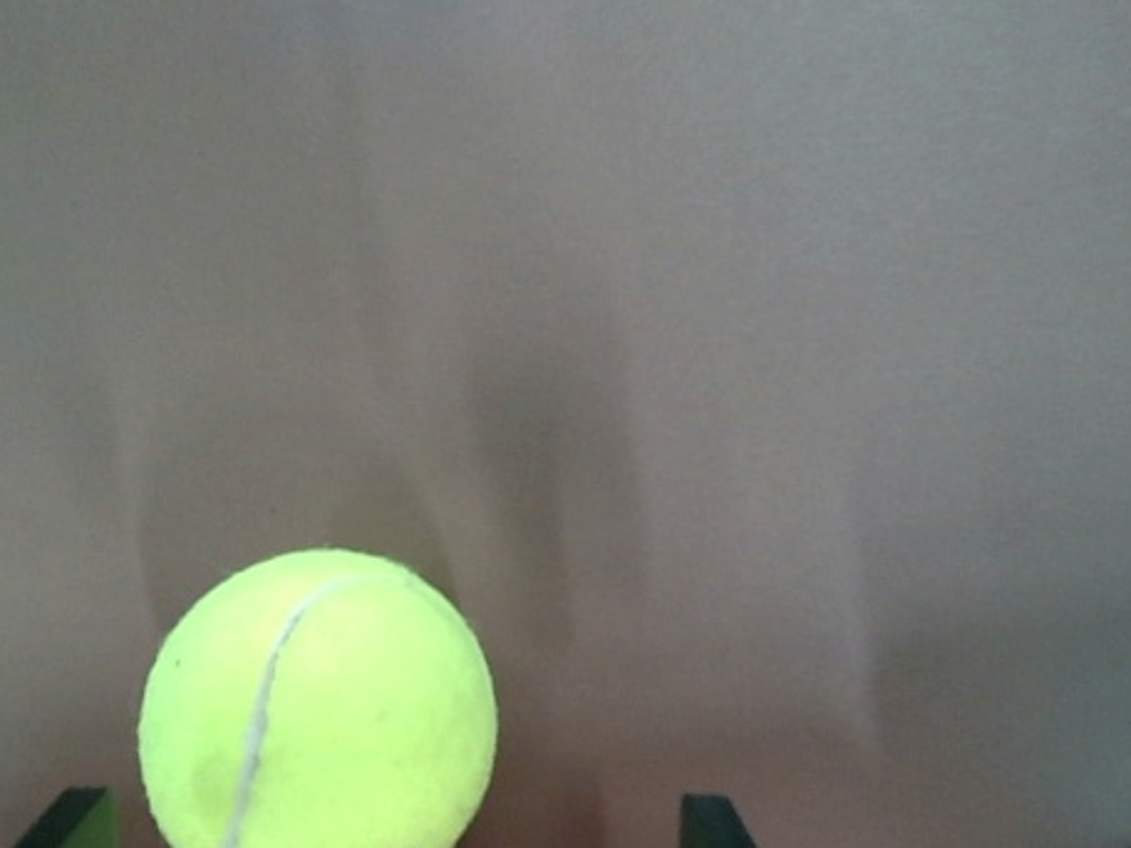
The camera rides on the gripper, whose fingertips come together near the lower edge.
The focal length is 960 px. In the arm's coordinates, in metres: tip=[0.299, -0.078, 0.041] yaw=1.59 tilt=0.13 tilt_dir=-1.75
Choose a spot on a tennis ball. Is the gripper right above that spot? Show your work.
Tennis ball: pixel (318, 717)
Spot straight below the gripper: (406, 816)
Error right in the picture ≈ -0.013 m
Error up in the picture ≈ 0.020 m
Picture right, in the arm's axes = (cos(yaw), sin(yaw)) = (cos(1.59), sin(1.59)) = (-0.019, 1.000)
Picture up, in the arm's axes = (-sin(yaw), cos(yaw)) = (-1.000, -0.019)
Move = error right × picture right + error up × picture up = -0.013 × (-0.019, 1.000) + 0.020 × (-1.000, -0.019) = (-0.020, -0.013) m
Target = tip + move = (0.299, -0.078) + (-0.020, -0.013) = (0.279, -0.091) m
Length of the move = √((-0.020)² + (-0.013)²) = 0.024 m
Lined up (within 0.02 m)? 0.024 ≥ 0.02, so no
